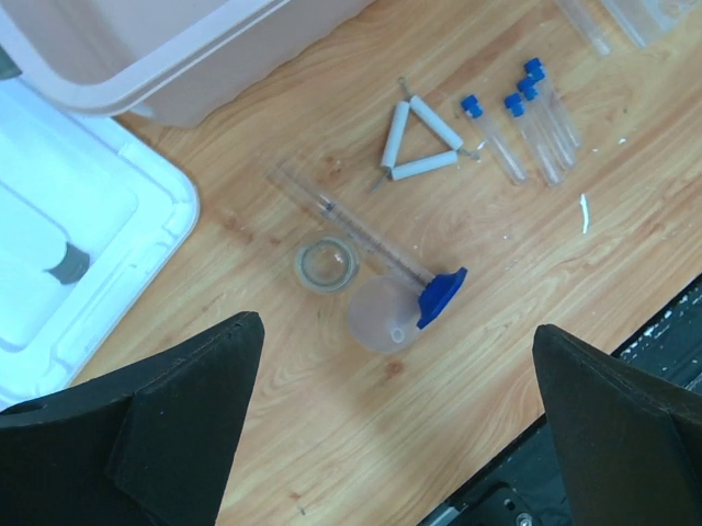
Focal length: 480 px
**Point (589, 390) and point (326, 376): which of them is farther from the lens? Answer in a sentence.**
Of the two, point (589, 390) and point (326, 376), the farther is point (326, 376).

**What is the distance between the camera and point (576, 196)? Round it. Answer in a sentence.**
From the lens, point (576, 196) is about 0.39 meters away.

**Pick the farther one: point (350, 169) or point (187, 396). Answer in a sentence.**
Of point (350, 169) and point (187, 396), the one sitting further away is point (350, 169).

